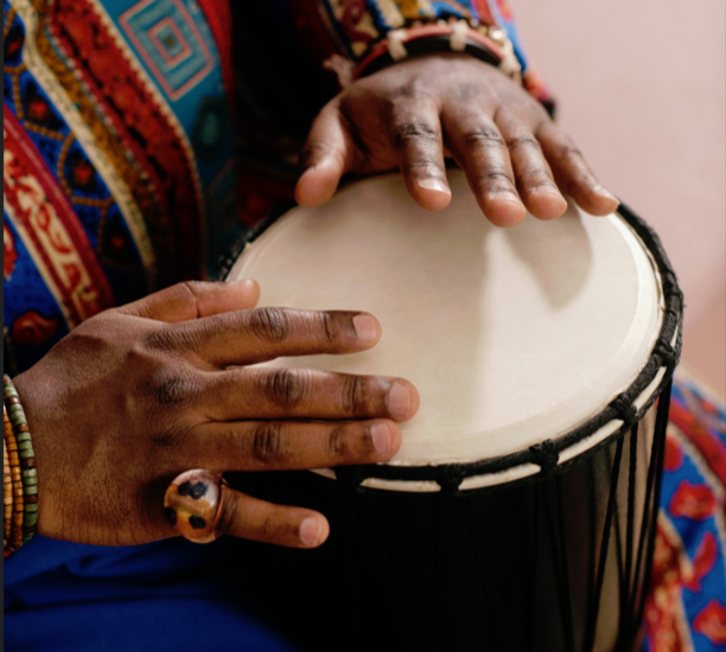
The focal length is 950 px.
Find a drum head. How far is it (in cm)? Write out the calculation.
Pixel: (472, 309)
Edges: (248, 249), (647, 359)
Size in the image = sqrt((647 - 248)^2 + (359 - 249)^2) = 414 px
Real size ≈ 20.6 cm
Distance = focal length * real size / size in the image = 950 * 20.6 / 414 = 47.3 cm
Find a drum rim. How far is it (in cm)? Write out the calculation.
Pixel: (558, 443)
Edges: (333, 472), (679, 358)
Size in the image = sqrt((679 - 333)^2 + (472 - 358)^2) = 364 px
Real size ≈ 16.7 cm
Distance = focal length * real size / size in the image = 950 * 16.7 / 364 = 43.6 cm
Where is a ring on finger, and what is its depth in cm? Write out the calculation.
Pixel: (195, 504)
Edges: (193, 542), (197, 468)
Size in the image = sqrt((197 - 193)^2 + (542 - 468)^2) = 74 px
Real size ≈ 3.4 cm
Distance = focal length * real size / size in the image = 950 * 3.4 / 74 = 43.6 cm
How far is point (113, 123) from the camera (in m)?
0.59
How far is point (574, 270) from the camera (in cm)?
48.2
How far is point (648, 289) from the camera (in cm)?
47.6
